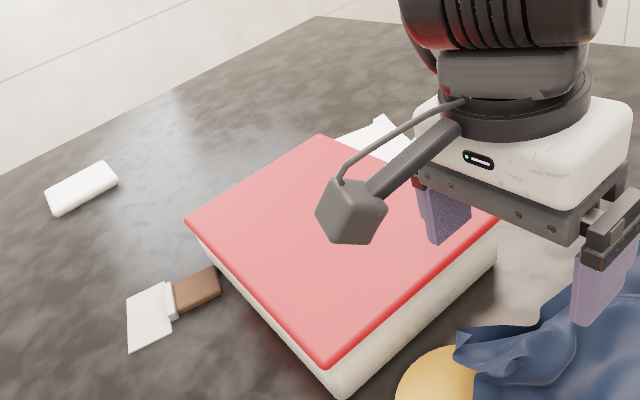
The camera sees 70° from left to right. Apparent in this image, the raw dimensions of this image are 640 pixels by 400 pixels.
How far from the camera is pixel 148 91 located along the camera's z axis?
1.86 meters

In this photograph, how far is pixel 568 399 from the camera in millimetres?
327

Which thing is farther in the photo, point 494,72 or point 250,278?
point 250,278

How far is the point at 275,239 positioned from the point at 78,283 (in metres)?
0.33

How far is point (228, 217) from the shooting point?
519 mm

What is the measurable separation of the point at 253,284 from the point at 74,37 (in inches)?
63.59

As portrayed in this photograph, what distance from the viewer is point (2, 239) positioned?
77.0cm

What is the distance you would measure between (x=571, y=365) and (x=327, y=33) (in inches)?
39.79

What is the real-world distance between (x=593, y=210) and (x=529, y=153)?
4.9 centimetres

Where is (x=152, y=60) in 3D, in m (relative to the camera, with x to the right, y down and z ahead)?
(-0.672, -0.559, 1.825)

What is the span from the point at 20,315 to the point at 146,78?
1433mm

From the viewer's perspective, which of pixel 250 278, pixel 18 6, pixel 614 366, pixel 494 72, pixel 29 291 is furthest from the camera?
pixel 18 6

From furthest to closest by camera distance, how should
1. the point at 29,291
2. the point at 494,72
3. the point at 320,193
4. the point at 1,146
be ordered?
the point at 1,146, the point at 29,291, the point at 320,193, the point at 494,72

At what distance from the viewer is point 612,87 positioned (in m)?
0.63

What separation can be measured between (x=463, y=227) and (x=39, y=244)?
65.7cm

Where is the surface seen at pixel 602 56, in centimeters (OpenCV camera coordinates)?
(43.8, -22.3, 70.6)

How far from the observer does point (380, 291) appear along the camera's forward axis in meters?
0.38

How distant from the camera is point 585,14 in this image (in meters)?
0.16

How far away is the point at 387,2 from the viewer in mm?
2407

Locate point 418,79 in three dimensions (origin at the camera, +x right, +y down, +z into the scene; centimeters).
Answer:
(17.7, -21.7, 81.8)

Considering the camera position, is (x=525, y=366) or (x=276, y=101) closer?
(x=525, y=366)

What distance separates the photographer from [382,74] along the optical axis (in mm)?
877
